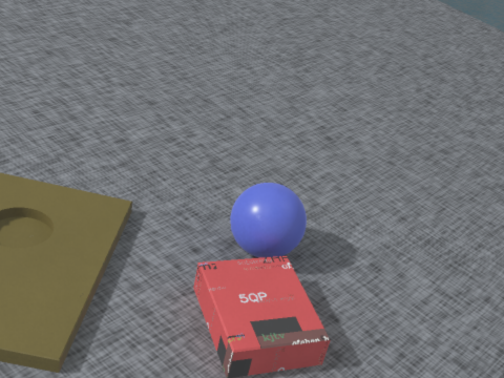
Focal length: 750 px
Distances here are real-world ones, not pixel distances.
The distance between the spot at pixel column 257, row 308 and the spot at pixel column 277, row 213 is 5.9 centimetres.
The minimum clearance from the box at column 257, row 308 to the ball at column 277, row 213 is 0.6 centimetres.
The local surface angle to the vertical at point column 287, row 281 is 90°.
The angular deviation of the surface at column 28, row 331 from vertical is 90°.
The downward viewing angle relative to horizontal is 34°.
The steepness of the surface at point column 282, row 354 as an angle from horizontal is 90°.
